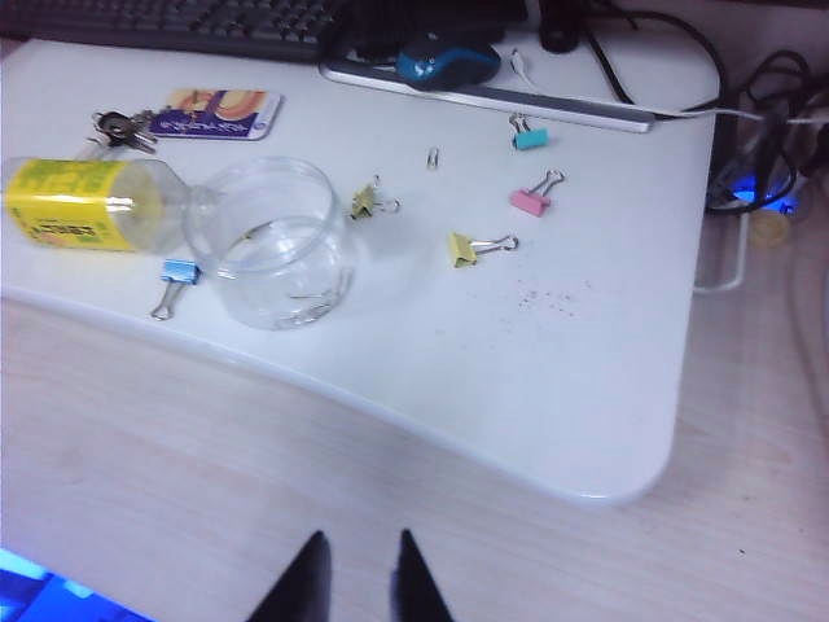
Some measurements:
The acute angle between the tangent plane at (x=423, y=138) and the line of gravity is 90 degrees.
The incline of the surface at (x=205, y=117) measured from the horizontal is 1 degree.
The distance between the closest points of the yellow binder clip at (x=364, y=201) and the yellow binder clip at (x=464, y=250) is 0.058 m.
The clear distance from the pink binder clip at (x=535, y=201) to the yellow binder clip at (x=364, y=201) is 0.084 m.
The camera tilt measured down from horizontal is 54 degrees.
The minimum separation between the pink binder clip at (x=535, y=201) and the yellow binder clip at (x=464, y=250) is 0.025 m.
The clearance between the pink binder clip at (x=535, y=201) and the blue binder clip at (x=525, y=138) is 0.028 m.
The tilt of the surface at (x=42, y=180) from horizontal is 6 degrees.
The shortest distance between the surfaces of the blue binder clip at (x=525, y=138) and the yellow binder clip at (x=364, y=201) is 0.104 m.
